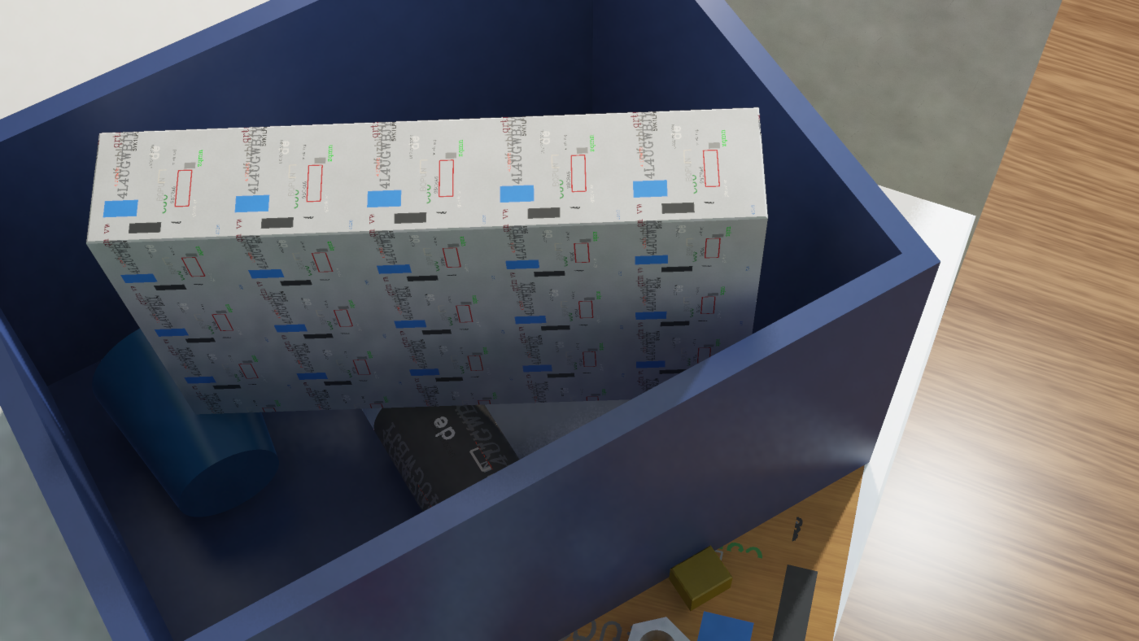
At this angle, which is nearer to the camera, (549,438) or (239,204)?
(239,204)

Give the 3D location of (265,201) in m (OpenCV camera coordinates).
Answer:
(-0.131, -0.051, 0.724)

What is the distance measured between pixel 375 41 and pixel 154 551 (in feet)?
1.013

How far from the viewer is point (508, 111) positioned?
40.28 inches

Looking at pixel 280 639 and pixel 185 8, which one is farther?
pixel 185 8

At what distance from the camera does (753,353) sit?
751 mm

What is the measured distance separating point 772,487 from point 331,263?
11.54 inches

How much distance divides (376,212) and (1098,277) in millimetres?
1424

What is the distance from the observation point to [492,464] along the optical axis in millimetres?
899

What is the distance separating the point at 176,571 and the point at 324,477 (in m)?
0.096

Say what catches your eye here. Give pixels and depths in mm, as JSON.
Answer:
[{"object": "block", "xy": [700, 577], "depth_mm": 912}]

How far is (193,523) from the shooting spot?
94.5 centimetres

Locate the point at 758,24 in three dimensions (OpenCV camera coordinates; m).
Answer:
(0.150, -0.234, 1.330)

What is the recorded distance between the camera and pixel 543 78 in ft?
3.329

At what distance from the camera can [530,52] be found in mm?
987

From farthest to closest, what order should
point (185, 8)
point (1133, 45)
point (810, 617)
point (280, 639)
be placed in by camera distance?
point (1133, 45), point (185, 8), point (810, 617), point (280, 639)

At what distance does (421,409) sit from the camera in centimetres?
91.3

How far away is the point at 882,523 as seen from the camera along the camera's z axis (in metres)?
1.809
